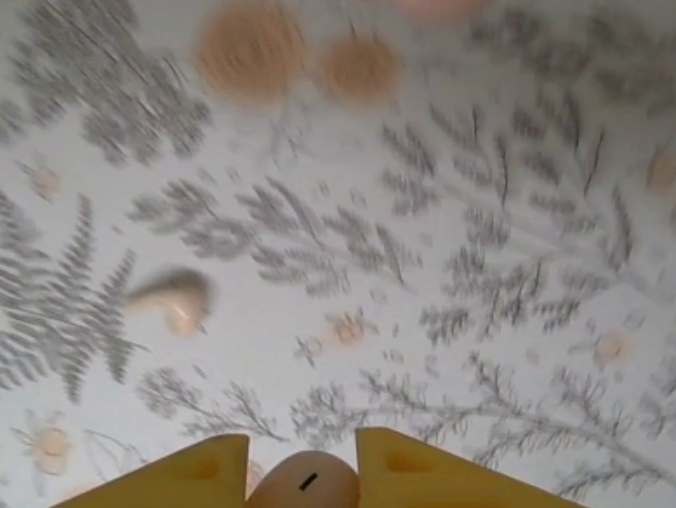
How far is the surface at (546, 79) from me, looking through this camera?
about 25.8 centimeters
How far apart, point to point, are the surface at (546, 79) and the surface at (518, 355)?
about 10.4 centimeters
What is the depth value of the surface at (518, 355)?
about 26.0 centimeters
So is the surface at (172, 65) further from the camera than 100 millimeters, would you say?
yes
